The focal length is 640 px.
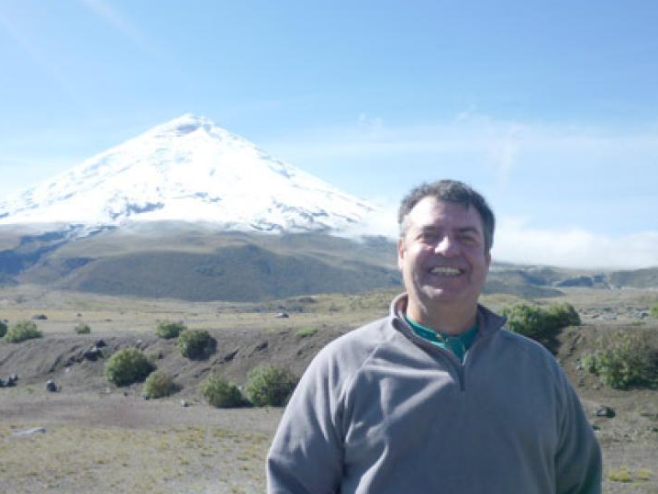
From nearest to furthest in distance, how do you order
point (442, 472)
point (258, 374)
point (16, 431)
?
1. point (442, 472)
2. point (16, 431)
3. point (258, 374)

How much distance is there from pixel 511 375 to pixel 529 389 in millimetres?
94

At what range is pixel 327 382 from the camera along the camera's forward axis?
2628 millimetres

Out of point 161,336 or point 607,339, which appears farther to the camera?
point 161,336

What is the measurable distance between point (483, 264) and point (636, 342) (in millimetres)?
17450

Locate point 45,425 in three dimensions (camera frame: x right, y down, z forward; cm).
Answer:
(-873, 550, 1907)

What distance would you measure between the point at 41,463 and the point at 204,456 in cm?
354

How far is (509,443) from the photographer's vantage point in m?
2.54

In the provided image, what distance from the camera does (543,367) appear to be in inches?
109

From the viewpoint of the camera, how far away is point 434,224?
2.78 meters

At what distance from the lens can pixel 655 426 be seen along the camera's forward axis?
15.7 m

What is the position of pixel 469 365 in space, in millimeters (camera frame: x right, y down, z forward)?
(566, 483, 2639)

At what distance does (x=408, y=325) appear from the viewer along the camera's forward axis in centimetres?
276

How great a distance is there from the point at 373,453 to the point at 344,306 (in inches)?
2464

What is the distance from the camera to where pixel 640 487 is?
10.8 metres

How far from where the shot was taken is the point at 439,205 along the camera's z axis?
2.81 meters

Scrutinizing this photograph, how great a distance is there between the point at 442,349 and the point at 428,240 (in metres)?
0.47

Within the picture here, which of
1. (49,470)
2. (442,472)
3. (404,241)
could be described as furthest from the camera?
(49,470)

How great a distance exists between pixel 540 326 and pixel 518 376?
19800 millimetres

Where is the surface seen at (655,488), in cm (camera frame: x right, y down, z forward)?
(523, 389, 1069)

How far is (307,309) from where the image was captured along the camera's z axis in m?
66.8

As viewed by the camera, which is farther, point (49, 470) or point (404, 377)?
point (49, 470)

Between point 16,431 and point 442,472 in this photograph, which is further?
point 16,431
